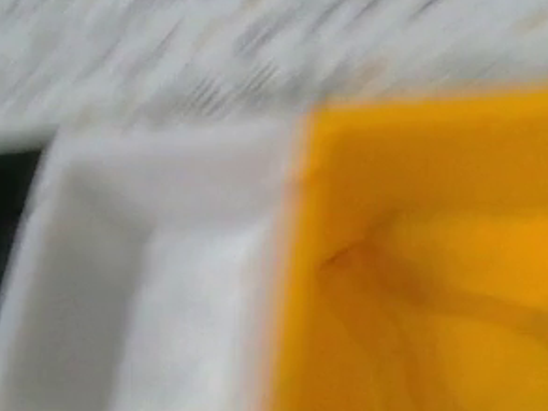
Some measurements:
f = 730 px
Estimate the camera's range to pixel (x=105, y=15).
Depth: 47.9 centimetres.
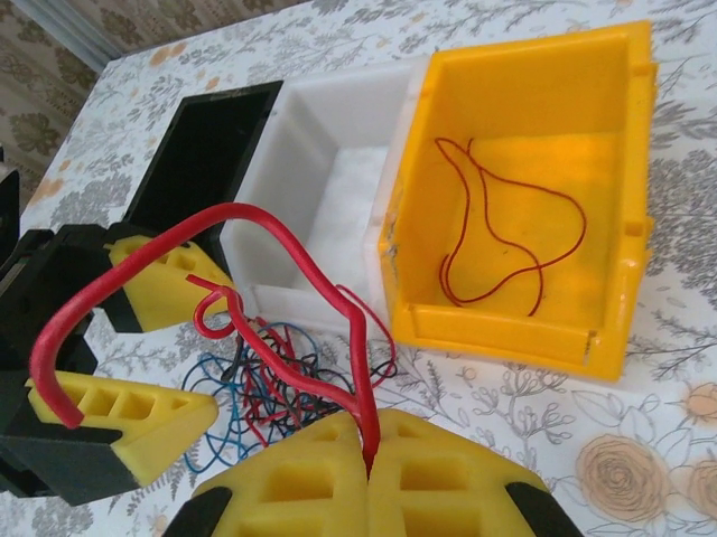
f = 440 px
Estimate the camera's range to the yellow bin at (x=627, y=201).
Depth: 19.0 centimetres.
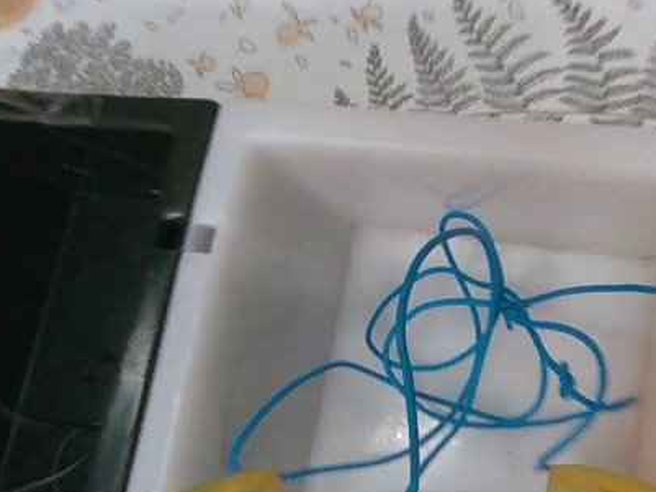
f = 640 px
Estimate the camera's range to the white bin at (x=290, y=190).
Depth: 16.7 centimetres.
